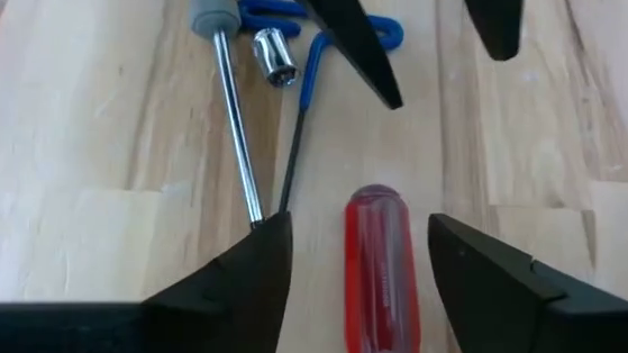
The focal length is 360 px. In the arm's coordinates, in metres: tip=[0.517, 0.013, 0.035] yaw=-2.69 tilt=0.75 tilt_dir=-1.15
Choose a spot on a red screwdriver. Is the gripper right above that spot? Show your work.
Red screwdriver: at (382, 299)
Where the gripper would land: (357, 241)
Gap right in the image ~ 0.007 m
Gap up in the image ~ -0.019 m
Image right, in the arm's axes = (cos(yaw), sin(yaw)) = (cos(-2.69), sin(-2.69)) = (-0.900, -0.436)
Image up, in the arm's axes = (-sin(yaw), cos(yaw)) = (0.436, -0.900)
Move = gap right * image right + gap up * image up = 0.007 * (-0.900, -0.436) + (-0.019) * (0.436, -0.900) = (-0.015, 0.014) m
New position = tip + move = (0.517, 0.013) + (-0.015, 0.014) = (0.502, 0.027) m
Length of the move = sqrt((-0.015)**2 + 0.014**2) = 0.021 m
Lined up (within 0.02 m)? 0.021 >= 0.02, so no
